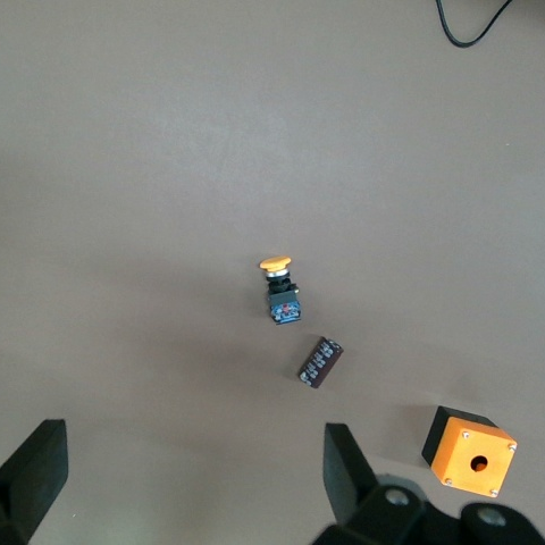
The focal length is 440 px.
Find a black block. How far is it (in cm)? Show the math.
Location: (319, 361)
Endpoints: (305, 384), (334, 342)
Span in pixels = sqrt((334 - 305)^2 + (384 - 342)^2) = 51 px
Real span ≈ 6.6 cm
Distance from the camera = focal length * real span / span in pixels = 440 * 6.6 / 51 = 56.9 cm
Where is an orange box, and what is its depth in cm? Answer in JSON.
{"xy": [470, 453], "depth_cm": 53.3}
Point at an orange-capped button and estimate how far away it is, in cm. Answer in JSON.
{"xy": [279, 290], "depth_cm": 54.6}
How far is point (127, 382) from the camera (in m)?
0.593
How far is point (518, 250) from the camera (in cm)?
55.5
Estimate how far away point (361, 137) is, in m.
0.538
